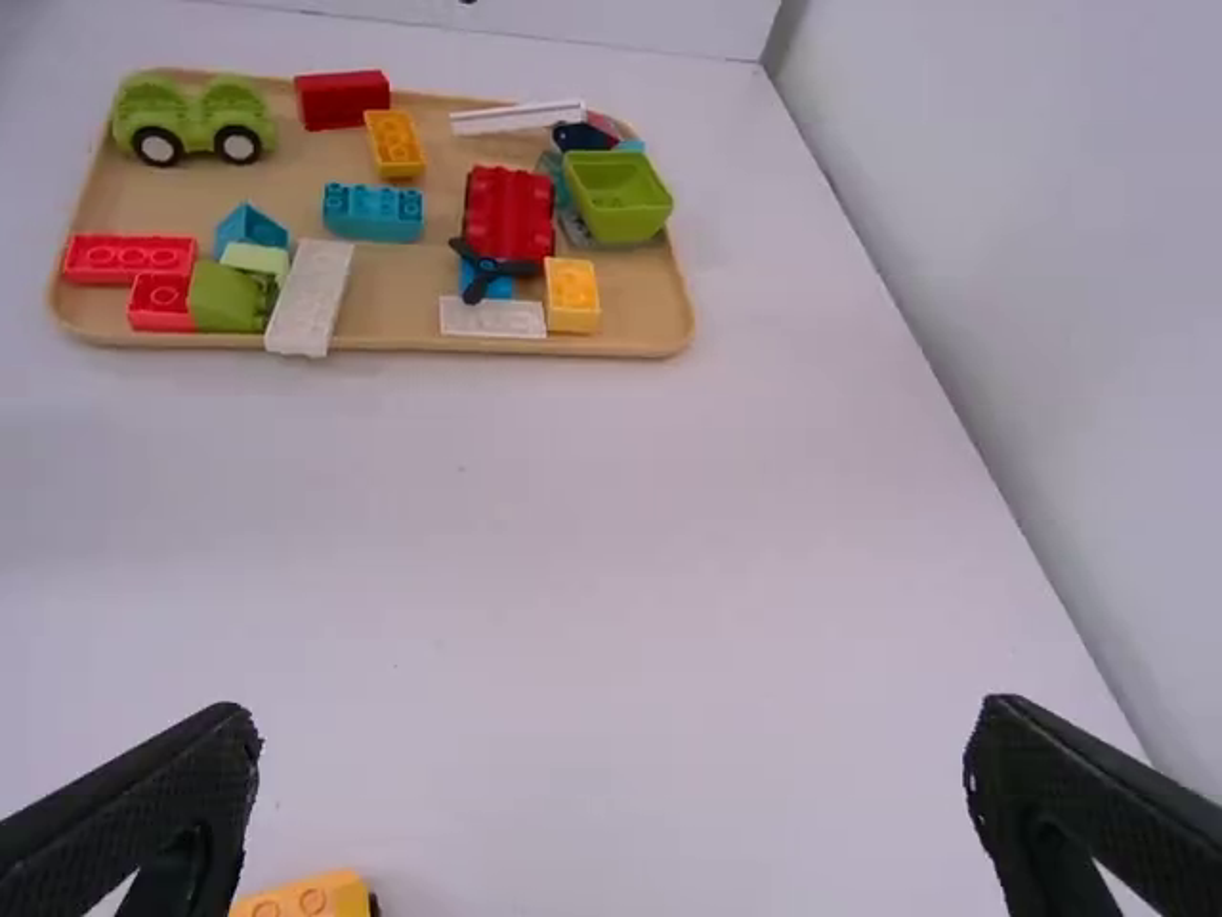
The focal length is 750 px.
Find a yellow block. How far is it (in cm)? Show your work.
Pixel: (575, 314)
Endpoints: (547, 296), (597, 295)
Size in pixels = √((597 - 547)² + (296 - 295)²) = 50 px
True size ≈ 3.2 cm
Depth = focal length × true size / size in pixels = 750 × 3.2 / 50 = 48.0 cm
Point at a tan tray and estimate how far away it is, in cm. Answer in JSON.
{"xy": [396, 281], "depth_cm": 47.8}
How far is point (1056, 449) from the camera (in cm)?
47.9
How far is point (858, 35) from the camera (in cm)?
65.7
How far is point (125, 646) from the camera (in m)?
0.324
